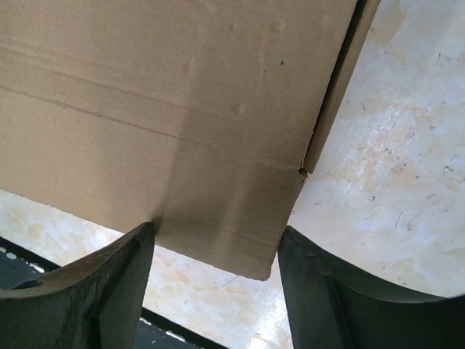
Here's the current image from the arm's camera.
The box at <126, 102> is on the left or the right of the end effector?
left
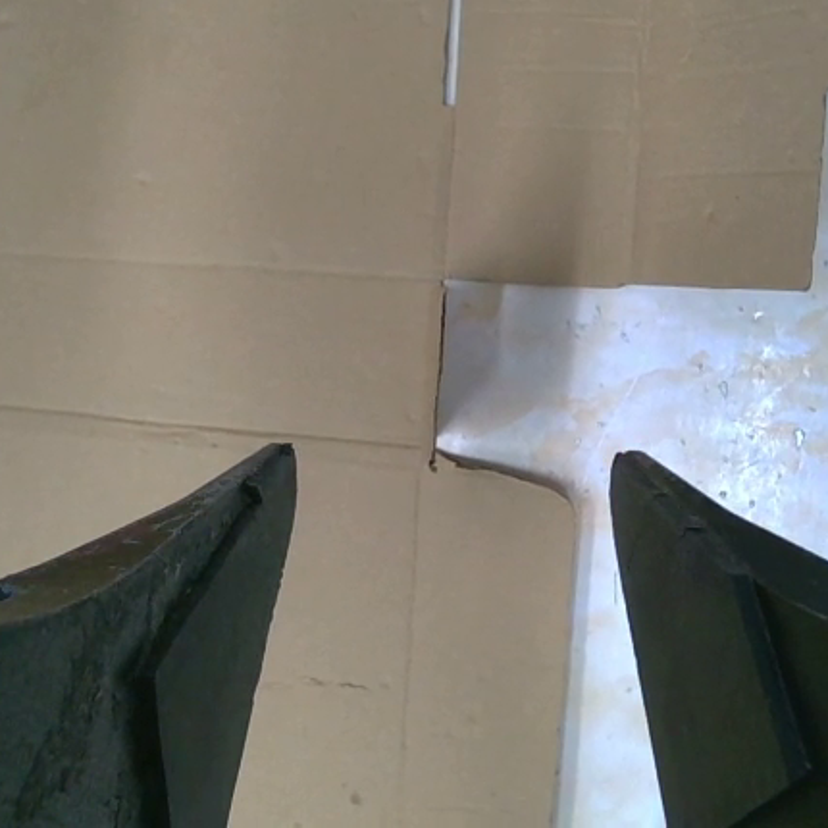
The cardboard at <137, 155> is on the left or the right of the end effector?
left
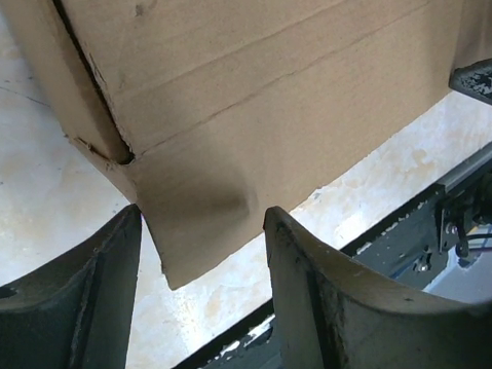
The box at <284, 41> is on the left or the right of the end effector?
right
